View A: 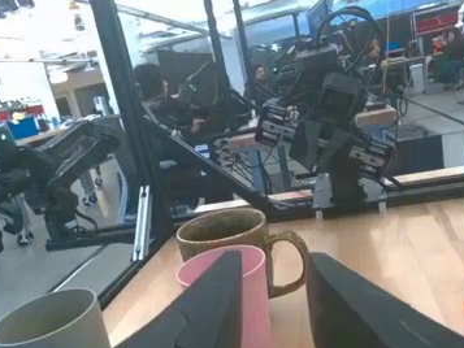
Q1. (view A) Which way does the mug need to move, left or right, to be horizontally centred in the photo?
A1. Right.

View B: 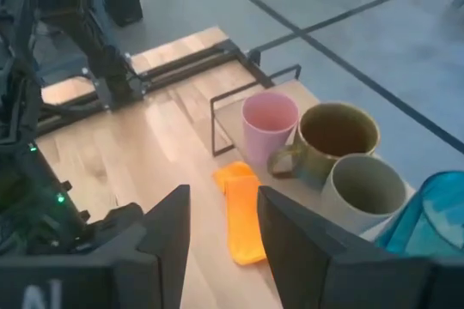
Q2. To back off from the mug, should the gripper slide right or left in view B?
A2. Left.

